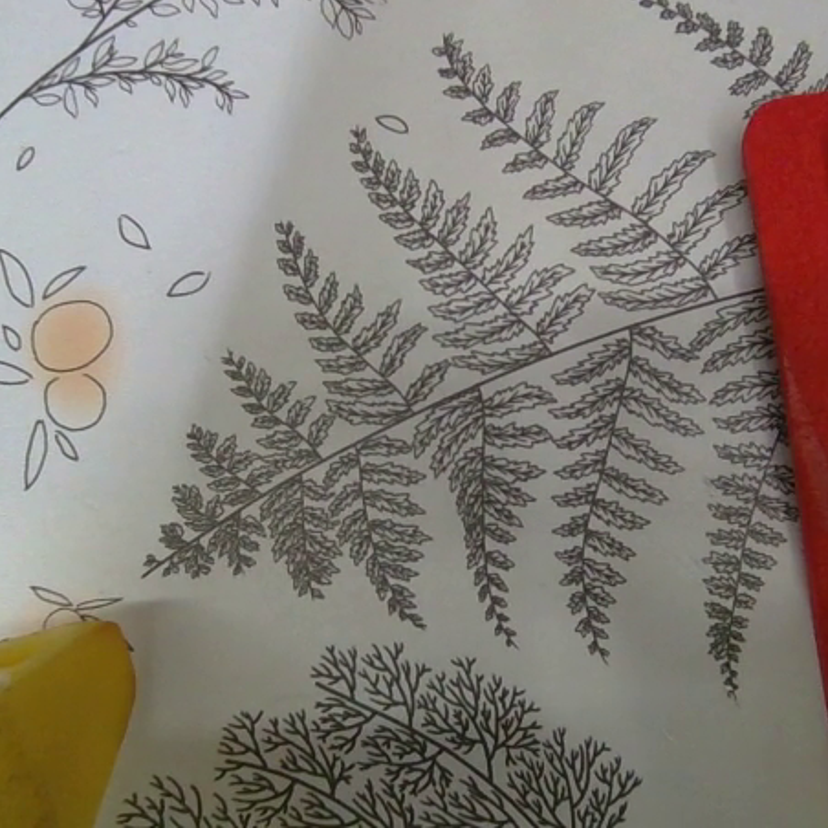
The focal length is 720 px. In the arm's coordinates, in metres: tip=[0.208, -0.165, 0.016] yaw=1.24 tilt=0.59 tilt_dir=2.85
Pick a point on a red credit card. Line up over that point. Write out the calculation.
Red credit card: at (792, 130)
Going straight down, the gripper lands at: (486, 642)
Gap right in the image ~ 0.044 m
Gap up in the image ~ 0.070 m
Image right, in the arm's axes = (cos(yaw), sin(yaw)) = (cos(1.24), sin(1.24)) = (0.325, 0.946)
Image up, in the arm's axes = (-sin(yaw), cos(yaw)) = (-0.946, 0.325)
Move = gap right * image right + gap up * image up = 0.044 * (0.325, 0.946) + 0.070 * (-0.946, 0.325) = (-0.052, 0.064) m
Goal = tip + move = (0.208, -0.165) + (-0.052, 0.064) = (0.156, -0.101) m
Length of the move = sqrt((-0.052)**2 + 0.064**2) = 0.082 m
Already lined up (within 0.02 m)? 0.082 >= 0.02, so no
